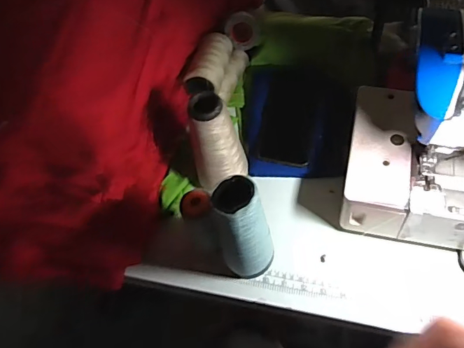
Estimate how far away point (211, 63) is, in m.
0.661
